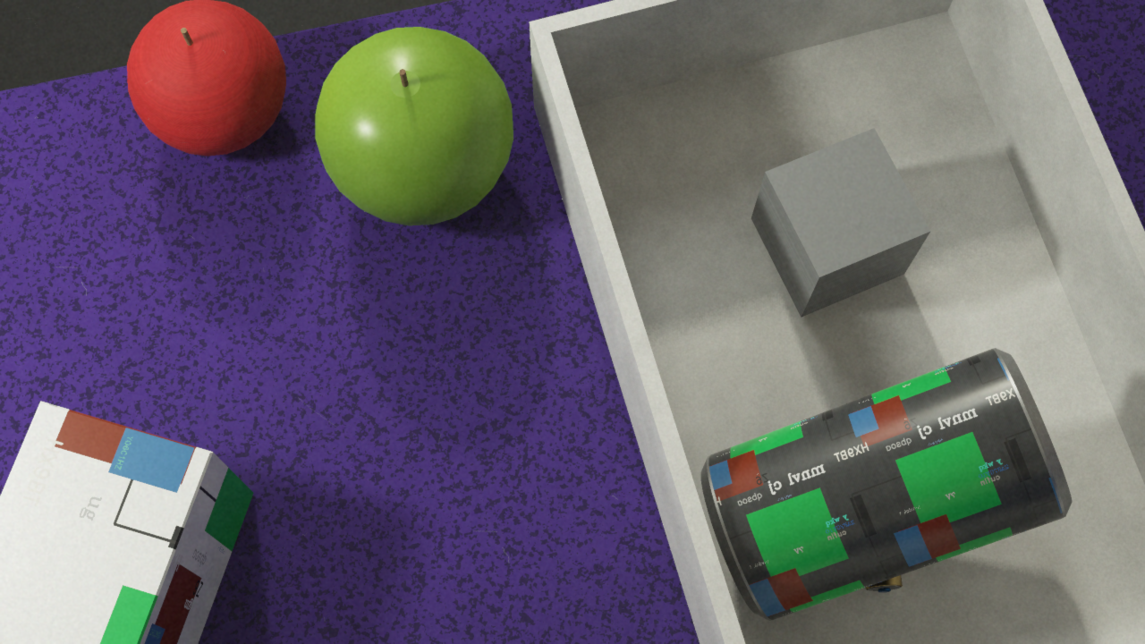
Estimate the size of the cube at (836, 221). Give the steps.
True size ≈ 6.5 cm
Endpoints: (769, 255), (906, 187)
Size in the image = sqrt((906 - 769)^2 + (255 - 187)^2) = 153 px
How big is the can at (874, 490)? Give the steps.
True size ≈ 12.1 cm
Endpoints: (720, 548), (1045, 426)
Size in the image = sqrt((1045 - 720)^2 + (548 - 426)^2) = 347 px
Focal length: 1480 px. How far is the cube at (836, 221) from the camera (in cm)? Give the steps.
Depth = focal length * true size / size in the image = 1480 * 6.5 / 153 = 62.9 cm
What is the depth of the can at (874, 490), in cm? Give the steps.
Depth = focal length * true size / size in the image = 1480 * 12.1 / 347 = 51.6 cm
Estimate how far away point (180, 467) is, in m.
0.533
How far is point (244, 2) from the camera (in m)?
1.688
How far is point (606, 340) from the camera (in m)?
0.624
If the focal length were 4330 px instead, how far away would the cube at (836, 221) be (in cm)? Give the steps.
Depth = focal length * true size / size in the image = 4330 * 6.5 / 153 = 184.0 cm
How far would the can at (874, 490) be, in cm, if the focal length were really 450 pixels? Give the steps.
Depth = focal length * true size / size in the image = 450 * 12.1 / 347 = 15.7 cm
